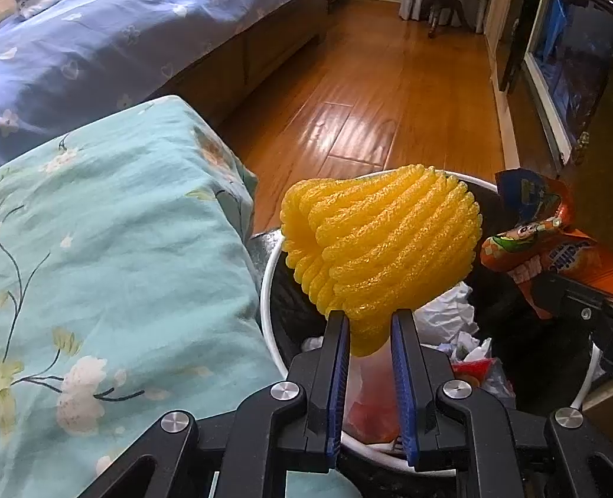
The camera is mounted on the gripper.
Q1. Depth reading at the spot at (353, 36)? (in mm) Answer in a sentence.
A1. That's 1671mm.

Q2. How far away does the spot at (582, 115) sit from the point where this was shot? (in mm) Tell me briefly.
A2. Somewhere near 480mm.

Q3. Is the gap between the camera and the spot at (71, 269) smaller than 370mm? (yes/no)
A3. Yes.

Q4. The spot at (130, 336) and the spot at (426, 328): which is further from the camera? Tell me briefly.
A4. Farther: the spot at (426, 328)

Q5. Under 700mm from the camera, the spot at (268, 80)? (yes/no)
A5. No.

